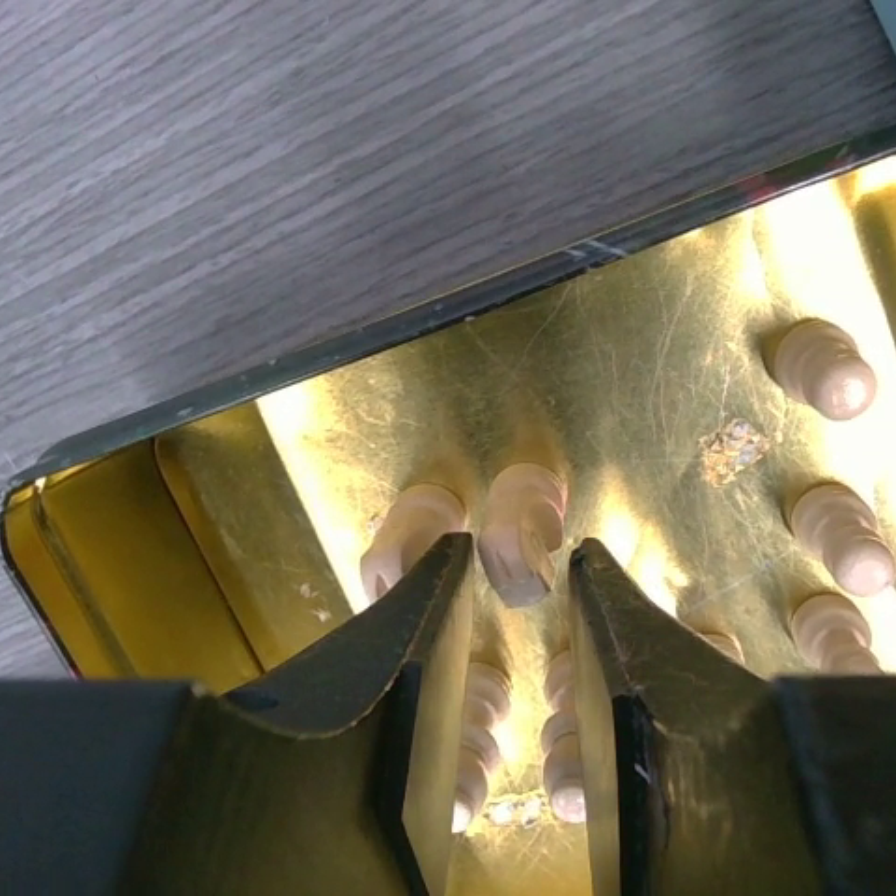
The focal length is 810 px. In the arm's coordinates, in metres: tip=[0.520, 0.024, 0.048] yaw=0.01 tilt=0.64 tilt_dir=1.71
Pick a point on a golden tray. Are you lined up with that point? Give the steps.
Golden tray: at (187, 523)
Going straight down, the gripper lands at: (515, 555)
Offset right in the picture ≈ -0.078 m
Offset up in the picture ≈ -0.005 m, ignoring height (the point only appears above the landing spot because of the viewpoint)
Picture right, in the arm's axes = (cos(yaw), sin(yaw)) = (cos(0.01), sin(0.01)) = (1.000, 0.010)
Picture up, in the arm's axes = (-sin(yaw), cos(yaw)) = (-0.010, 1.000)
Move = offset right × picture right + offset up × picture up = -0.078 × (1.000, 0.010) + (-0.005) × (-0.010, 1.000) = (-0.078, -0.006) m
Goal = tip + move = (0.520, 0.024) + (-0.078, -0.006) = (0.442, 0.018) m
Distance to move = √((-0.078)² + (-0.006)²) = 0.078 m
Lined up (within 0.02 m)? 0.078 ≥ 0.02, so no
